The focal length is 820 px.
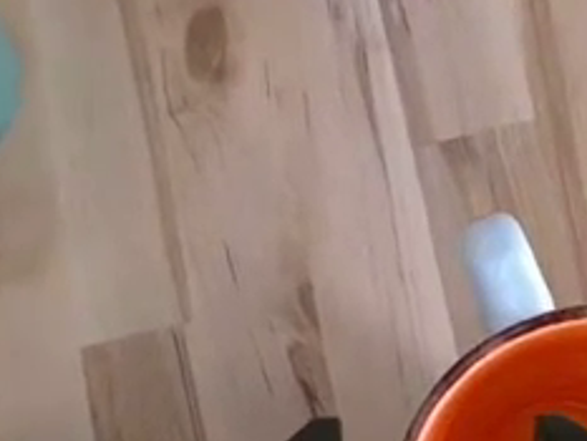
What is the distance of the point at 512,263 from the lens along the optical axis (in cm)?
18.5

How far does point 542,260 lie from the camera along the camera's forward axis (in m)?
0.27

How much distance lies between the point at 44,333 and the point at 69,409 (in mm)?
30

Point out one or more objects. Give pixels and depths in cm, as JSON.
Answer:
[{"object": "white handle", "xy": [505, 270], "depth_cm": 18.5}]

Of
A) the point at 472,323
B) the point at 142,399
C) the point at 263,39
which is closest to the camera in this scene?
the point at 472,323

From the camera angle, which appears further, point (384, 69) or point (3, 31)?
point (3, 31)

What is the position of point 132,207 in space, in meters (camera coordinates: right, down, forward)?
(-0.058, -0.004, 0.310)

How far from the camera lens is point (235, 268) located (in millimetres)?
295

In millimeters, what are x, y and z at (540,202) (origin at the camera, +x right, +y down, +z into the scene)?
(84, -6, 274)

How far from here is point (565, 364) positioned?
177 millimetres

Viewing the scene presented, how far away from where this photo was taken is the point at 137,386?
0.29 meters

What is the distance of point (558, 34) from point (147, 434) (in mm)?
201

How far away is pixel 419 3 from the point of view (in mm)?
302

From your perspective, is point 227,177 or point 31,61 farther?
point 31,61

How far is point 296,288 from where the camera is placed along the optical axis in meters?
0.29

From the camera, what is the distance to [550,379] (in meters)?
0.18

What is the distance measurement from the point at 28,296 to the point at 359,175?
130 millimetres

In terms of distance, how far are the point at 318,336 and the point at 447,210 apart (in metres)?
0.06
